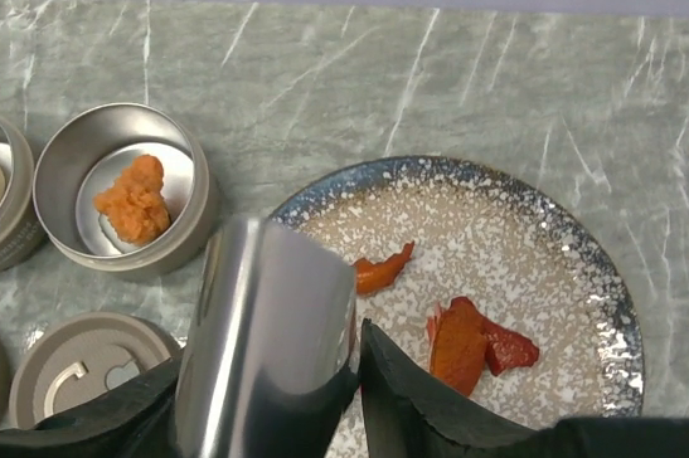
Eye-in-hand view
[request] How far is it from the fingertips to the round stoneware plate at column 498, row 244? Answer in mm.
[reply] About 239 millimeters from the round stoneware plate.
